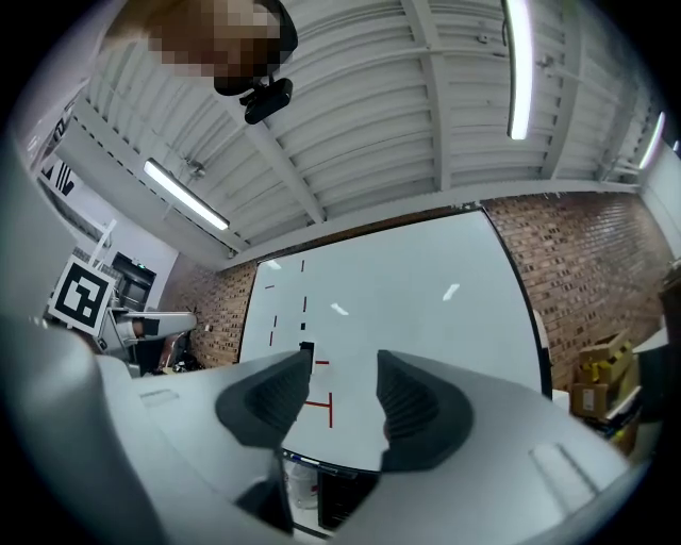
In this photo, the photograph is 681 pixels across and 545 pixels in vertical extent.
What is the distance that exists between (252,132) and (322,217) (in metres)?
1.244

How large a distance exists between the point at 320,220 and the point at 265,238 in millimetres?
1178

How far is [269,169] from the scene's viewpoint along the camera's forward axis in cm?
151.5

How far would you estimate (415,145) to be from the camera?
1.273 meters

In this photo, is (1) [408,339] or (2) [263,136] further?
(2) [263,136]

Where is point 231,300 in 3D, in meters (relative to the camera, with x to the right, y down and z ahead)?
(-1.597, 0.426, 2.053)

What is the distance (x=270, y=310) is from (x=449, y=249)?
79.4cm

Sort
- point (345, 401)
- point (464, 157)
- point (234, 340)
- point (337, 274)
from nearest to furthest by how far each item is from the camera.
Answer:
point (345, 401), point (337, 274), point (464, 157), point (234, 340)

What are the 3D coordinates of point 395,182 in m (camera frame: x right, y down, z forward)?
(0.630, -1.034, 1.671)

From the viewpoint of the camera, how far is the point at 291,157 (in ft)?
4.652

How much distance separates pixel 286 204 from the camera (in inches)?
77.13

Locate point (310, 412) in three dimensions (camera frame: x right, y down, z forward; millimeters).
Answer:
(-106, 483, 439)

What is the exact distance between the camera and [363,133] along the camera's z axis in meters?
1.222

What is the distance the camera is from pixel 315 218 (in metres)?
1.971

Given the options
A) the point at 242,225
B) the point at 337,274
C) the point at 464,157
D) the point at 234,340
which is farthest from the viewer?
the point at 242,225

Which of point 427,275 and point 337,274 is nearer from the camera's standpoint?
point 427,275

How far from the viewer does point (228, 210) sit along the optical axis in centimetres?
195.0

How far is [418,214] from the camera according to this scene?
1.477 metres

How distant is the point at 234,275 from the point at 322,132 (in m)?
2.324

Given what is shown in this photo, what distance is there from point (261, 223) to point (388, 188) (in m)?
1.862

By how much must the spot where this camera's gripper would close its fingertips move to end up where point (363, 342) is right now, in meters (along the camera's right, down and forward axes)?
(0.080, 0.177, 0.388)

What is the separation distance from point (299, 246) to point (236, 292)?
118.1 centimetres

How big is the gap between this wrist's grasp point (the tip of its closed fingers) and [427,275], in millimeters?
504

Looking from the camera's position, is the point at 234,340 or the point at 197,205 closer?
the point at 197,205

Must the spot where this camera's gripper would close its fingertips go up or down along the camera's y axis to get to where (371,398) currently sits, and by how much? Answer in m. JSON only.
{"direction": "down", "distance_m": 0.328}

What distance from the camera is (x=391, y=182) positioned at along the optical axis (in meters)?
1.677

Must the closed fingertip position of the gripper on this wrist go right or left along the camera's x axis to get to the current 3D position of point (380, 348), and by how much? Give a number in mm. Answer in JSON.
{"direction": "right", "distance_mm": 130}
